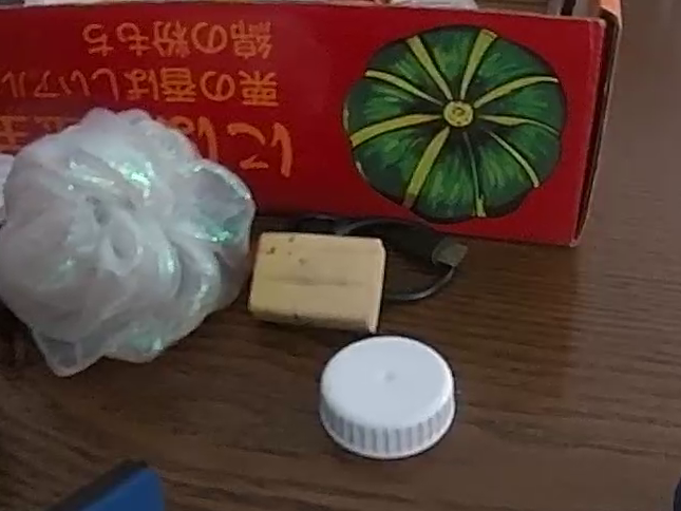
> Using the wrist camera's axes, express the position of the small white cap at (385, 391) relative to the red box at (456, 119) as left/right, up/down and forward/back distances.
1.7 centimeters to the left, 6.8 centimeters down, 3.6 centimeters back
> I'm curious, is the small white cap at (385, 391) wider than 6.2 centimeters? Write 1 for yes and 0 for no.
0
